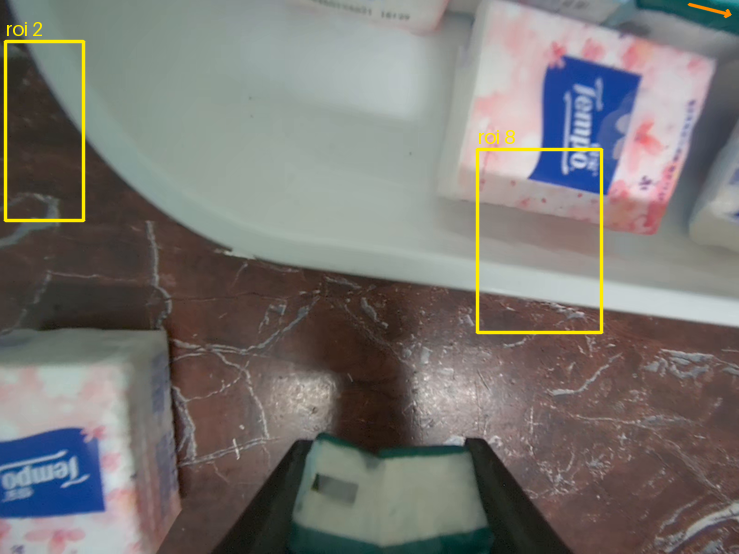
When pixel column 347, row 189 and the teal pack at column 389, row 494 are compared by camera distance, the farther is pixel column 347, row 189.
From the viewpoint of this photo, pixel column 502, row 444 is 0.144 metres away.
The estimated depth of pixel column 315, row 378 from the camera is 0.134 metres.
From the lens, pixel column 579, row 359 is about 0.138 metres away.
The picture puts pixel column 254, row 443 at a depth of 0.138 metres.
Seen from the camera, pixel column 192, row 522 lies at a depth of 0.143 metres.
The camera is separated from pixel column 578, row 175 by 0.090 metres.
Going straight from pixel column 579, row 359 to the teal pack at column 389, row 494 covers 0.112 metres.
